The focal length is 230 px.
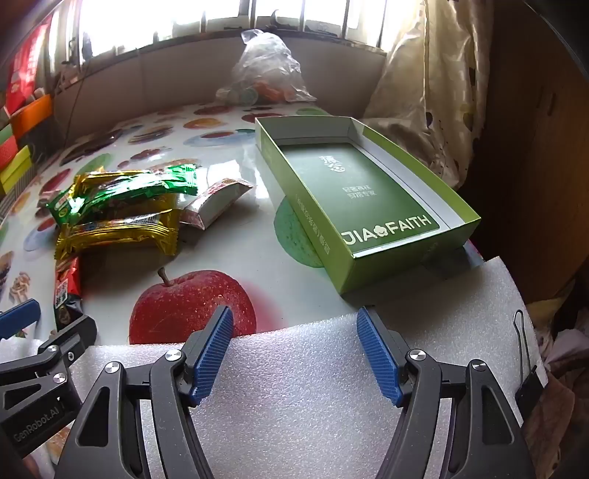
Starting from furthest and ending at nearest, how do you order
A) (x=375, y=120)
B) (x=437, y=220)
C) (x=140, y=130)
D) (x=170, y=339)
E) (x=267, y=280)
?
(x=375, y=120) → (x=140, y=130) → (x=437, y=220) → (x=267, y=280) → (x=170, y=339)

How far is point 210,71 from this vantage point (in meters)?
0.445

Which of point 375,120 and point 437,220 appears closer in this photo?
point 437,220

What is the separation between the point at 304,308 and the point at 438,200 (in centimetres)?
17.5

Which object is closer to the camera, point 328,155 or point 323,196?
point 323,196

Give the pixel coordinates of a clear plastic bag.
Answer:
(265, 70)

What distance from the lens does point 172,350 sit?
0.074 m

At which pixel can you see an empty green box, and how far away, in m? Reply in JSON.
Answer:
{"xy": [364, 195], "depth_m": 0.208}

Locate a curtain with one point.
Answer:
(423, 85)

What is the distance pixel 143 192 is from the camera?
0.146m

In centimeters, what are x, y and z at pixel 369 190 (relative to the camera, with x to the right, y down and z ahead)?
(7.7, -6.1, 21.5)

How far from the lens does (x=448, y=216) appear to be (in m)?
0.184

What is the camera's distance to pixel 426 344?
11.1 cm

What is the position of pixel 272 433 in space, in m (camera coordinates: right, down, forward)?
(-0.010, 0.084, 0.079)

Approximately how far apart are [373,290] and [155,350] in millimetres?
138

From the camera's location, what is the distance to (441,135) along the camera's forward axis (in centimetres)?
44.2

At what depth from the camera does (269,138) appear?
8.18 inches

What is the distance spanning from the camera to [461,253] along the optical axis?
16.8 centimetres

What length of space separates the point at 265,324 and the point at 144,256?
4.15 inches

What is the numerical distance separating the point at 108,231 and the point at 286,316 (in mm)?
142
